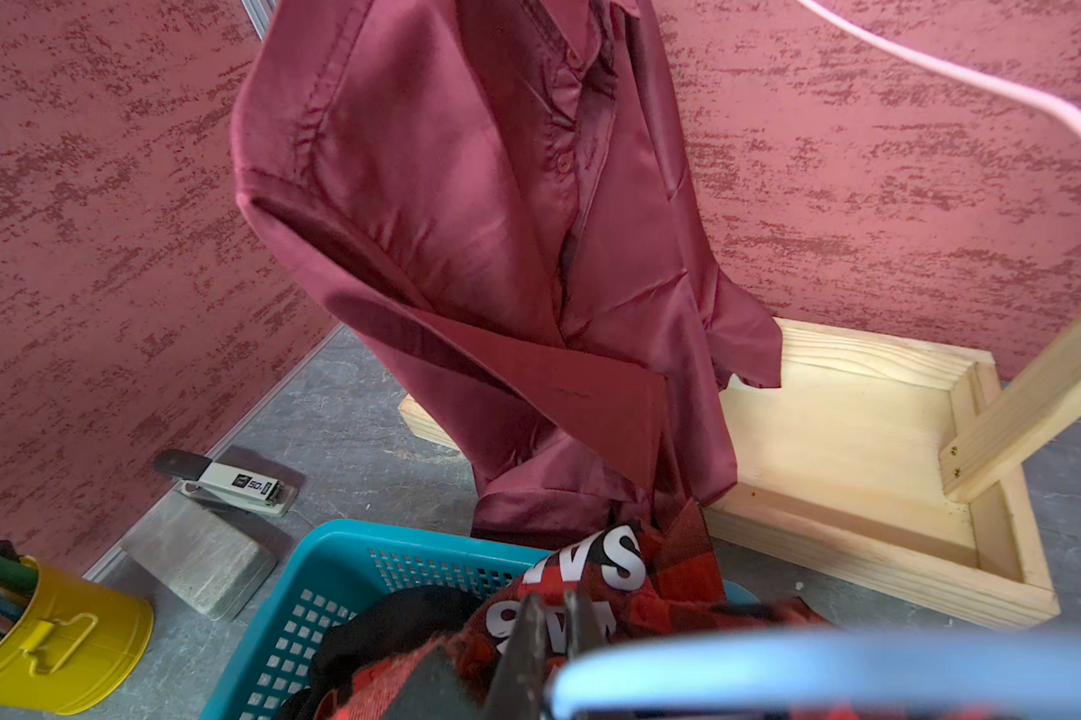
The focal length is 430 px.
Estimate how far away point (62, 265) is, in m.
0.447
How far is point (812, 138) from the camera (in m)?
0.388
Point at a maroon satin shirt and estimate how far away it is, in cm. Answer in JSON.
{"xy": [462, 171], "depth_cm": 17.2}
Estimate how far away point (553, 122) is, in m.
0.266
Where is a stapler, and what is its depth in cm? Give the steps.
Pixel: (232, 485)
Opposite edges: (153, 463), (289, 505)
Size in the image = √((289 − 153)² + (505 − 463)²) = 142 px
True size ≈ 15.3 cm
Distance = focal length × true size ÷ size in the image = 430 × 15.3 ÷ 142 = 46.3 cm
